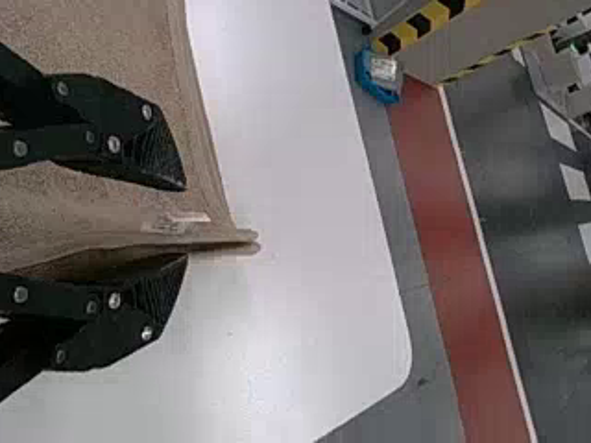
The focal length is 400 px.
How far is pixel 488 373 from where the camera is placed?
237.4cm

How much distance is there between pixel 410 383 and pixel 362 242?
1.624 m

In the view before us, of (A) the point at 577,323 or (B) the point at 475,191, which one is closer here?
(B) the point at 475,191

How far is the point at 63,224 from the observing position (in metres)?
0.215

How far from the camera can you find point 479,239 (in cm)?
278.8

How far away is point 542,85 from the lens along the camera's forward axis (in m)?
5.717

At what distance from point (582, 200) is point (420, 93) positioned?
5222mm

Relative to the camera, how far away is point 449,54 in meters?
2.393

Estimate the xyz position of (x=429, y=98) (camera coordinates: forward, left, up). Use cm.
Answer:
(278.9, -95.5, 87.6)

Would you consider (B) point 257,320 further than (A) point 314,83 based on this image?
No

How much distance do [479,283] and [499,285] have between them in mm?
354

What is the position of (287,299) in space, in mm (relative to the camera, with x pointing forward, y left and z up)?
(323, 6, -63)

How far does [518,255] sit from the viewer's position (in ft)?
10.764

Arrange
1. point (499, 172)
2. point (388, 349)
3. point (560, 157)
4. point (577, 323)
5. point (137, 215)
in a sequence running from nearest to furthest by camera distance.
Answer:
point (137, 215) → point (388, 349) → point (499, 172) → point (577, 323) → point (560, 157)

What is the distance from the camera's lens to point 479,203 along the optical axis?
2.965 meters

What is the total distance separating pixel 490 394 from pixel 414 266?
0.999 metres

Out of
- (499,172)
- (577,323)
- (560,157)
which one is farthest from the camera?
(560,157)

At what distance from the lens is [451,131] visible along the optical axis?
2.922 meters

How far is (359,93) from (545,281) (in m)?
2.869

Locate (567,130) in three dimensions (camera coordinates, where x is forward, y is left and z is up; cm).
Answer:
(689.3, -494.4, 166.2)

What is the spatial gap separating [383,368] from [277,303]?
14.3 cm

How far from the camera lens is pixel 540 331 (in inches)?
126.31

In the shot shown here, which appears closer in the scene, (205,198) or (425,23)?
(205,198)
